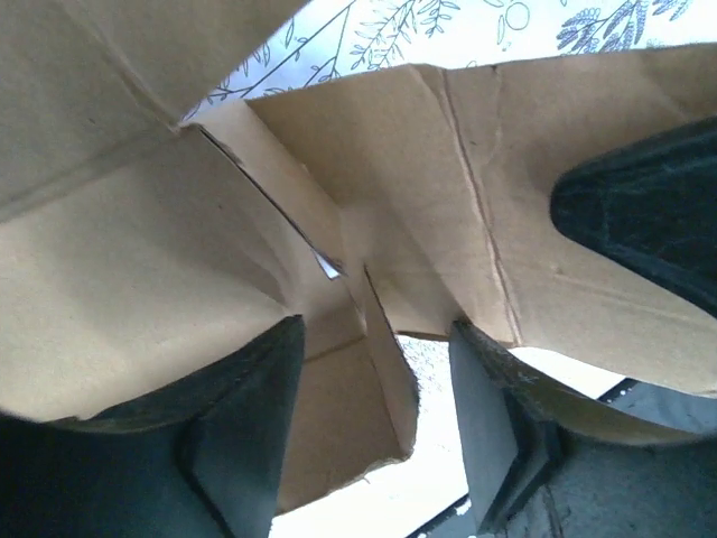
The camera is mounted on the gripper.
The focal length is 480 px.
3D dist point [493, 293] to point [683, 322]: 4.6 cm
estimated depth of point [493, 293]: 13.2 cm
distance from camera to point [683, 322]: 10.1 cm
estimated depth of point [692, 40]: 18.2 cm
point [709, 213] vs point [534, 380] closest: Point [709, 213]
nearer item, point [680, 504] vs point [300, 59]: Point [680, 504]
